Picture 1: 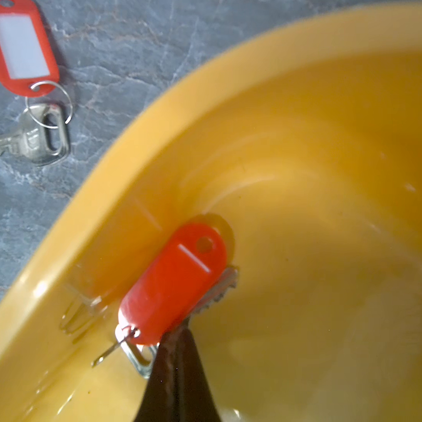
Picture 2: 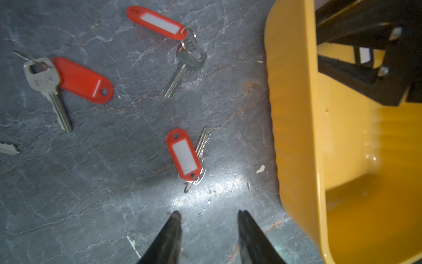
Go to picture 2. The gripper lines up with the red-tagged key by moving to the left.
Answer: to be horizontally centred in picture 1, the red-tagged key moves right.
